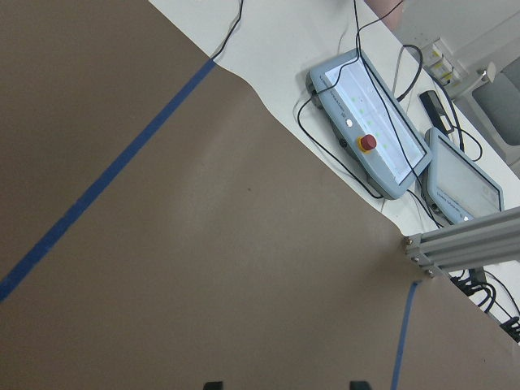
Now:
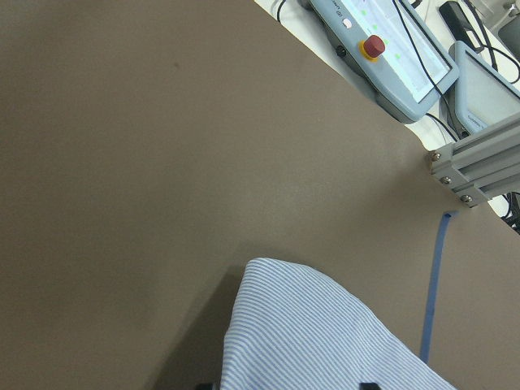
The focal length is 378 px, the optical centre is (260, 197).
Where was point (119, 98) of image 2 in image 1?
[219, 215]
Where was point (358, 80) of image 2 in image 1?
[354, 164]
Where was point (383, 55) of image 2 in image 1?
[374, 148]
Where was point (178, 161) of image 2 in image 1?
[251, 255]
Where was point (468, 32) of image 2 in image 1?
[441, 116]
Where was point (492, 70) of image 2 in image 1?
[459, 150]
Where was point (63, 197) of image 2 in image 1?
[194, 282]
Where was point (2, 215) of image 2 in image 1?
[166, 294]
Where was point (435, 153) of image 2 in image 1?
[408, 239]
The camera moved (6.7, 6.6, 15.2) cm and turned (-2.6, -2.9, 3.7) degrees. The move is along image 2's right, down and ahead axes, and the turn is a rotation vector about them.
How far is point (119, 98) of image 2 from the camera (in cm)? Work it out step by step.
Match in image 1: (219, 215)
Lens distortion: small
With the camera's turn undone = (219, 215) rotated by (2.6, 2.9, -3.7) degrees = (239, 200)
Disparity in x = 239 - 119 = 120 px
Pixels from centre = 239 - 260 = -21 px
Depth = (focal length * move right - pixels from centre * move ahead) / disparity = (378 * 6.7 - (-21) * 15.2) / 120 = (2532.6 - (-319.2)) / 120 = 2851.8 / 120 = 23.8 cm
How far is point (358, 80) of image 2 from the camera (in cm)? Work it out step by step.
Match in image 1: (354, 164)
Lens distortion: small
With the camera's turn undone = (354, 164) rotated by (2.6, 2.9, -3.7) degrees = (372, 139)
Disparity in y = 139 - 80 = 59 px
Pixels from centre = 139 - 197 = -58 px
Depth = (focal length * move down - pixels from centre * move ahead) / disparity = (378 * 6.6 - (-58) * 15.2) / 59 = (2494.8 - (-881.6)) / 59 = 3376.4 / 59 = 57.2 cm
